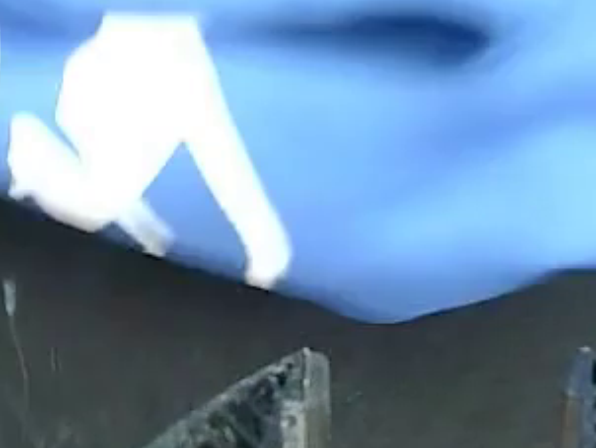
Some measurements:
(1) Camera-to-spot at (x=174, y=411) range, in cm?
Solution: Roughly 20.2 centimeters.
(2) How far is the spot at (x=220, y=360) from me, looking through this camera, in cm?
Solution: Roughly 20.0 centimeters.
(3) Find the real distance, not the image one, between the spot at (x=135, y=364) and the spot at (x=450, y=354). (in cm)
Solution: Roughly 7.0 centimeters.
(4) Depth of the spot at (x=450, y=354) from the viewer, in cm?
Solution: Roughly 19.5 centimeters.
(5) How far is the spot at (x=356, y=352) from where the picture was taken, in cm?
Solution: Roughly 19.7 centimeters.
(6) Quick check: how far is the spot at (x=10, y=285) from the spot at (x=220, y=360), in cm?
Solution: Roughly 4.9 centimeters.
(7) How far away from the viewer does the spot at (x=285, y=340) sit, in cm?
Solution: Roughly 19.8 centimeters.
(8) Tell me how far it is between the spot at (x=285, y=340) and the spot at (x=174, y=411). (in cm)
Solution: Roughly 3.0 centimeters.
